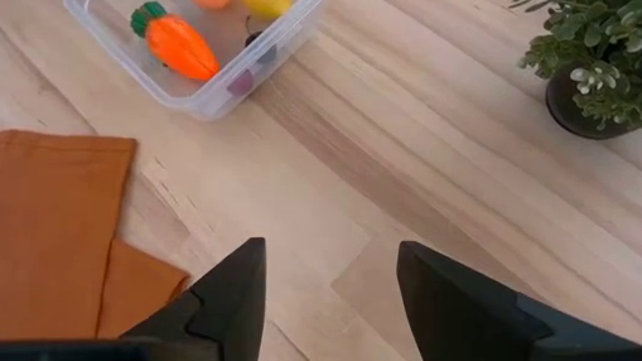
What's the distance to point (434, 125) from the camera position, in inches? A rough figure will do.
About 13 in from the camera.
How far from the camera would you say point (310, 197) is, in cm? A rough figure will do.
That's 31 cm.
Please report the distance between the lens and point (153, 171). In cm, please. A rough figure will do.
Roughly 33 cm from the viewpoint.
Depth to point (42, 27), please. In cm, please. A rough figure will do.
That's 39 cm.
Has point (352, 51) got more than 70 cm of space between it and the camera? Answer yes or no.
no
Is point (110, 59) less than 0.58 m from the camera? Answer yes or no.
yes
